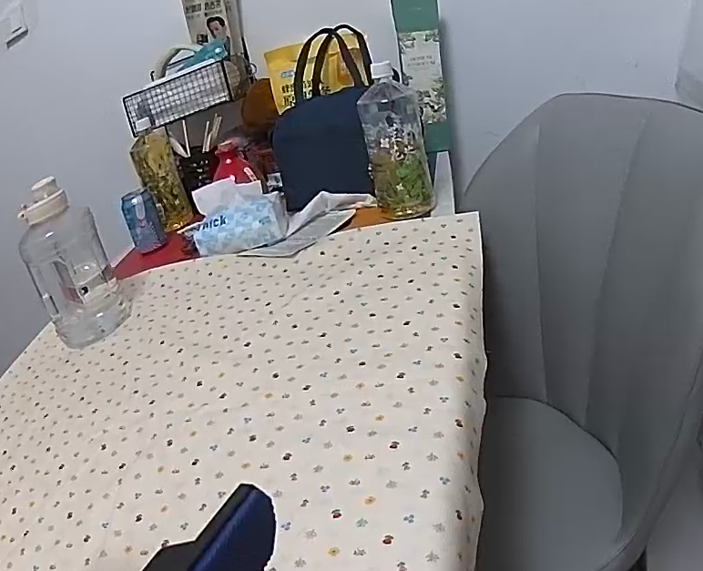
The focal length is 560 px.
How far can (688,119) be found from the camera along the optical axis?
1.779ft

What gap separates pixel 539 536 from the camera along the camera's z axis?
2.016 ft

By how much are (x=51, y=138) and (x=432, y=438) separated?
1.387 metres

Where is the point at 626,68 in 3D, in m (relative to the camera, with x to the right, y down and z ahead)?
(0.563, -0.484, 1.039)

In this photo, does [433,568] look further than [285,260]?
No

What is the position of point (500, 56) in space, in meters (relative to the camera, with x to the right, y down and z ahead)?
(0.290, -0.487, 1.083)

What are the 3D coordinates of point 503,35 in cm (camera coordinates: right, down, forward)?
(29.0, -53.0, 106.0)

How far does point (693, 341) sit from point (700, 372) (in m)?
0.032

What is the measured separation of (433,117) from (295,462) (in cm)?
85.2

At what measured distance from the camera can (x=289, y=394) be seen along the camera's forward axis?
512 mm

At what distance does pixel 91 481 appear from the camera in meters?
0.473

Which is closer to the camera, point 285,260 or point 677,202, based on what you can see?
point 677,202

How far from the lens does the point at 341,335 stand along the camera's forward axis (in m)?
0.579

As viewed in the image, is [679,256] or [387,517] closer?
[387,517]

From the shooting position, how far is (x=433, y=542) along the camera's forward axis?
329 mm

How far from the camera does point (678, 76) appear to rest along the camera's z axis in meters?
1.015

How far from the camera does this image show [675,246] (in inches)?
20.78

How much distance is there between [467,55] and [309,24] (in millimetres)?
347

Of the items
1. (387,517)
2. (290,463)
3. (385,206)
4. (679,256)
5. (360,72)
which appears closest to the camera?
(387,517)

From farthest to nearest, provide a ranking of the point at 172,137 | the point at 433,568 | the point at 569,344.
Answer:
1. the point at 172,137
2. the point at 569,344
3. the point at 433,568

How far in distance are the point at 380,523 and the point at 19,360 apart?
684mm

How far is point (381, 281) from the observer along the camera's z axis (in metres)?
0.662

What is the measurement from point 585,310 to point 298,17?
2.819 feet
